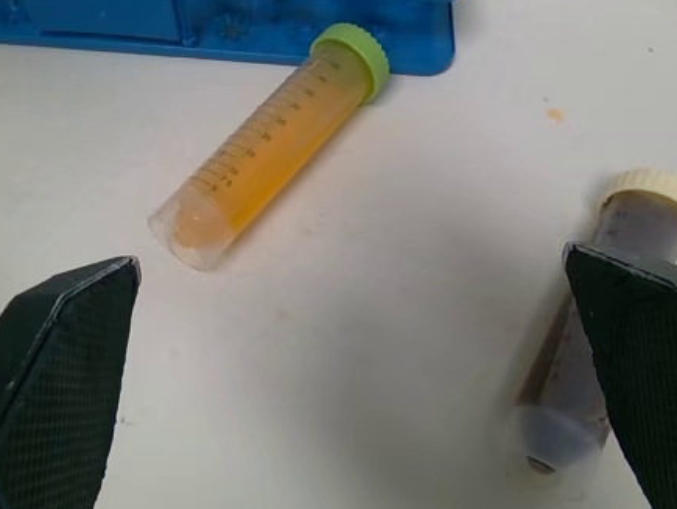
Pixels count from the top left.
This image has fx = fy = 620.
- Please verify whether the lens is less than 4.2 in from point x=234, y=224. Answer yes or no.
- No
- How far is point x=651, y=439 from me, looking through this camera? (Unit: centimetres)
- 8.1 cm
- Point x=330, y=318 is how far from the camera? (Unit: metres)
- 0.221 m
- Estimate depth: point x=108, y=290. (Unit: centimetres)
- 8.5 cm
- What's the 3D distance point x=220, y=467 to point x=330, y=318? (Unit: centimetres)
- 6.2 cm
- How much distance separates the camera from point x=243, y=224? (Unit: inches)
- 8.7 in
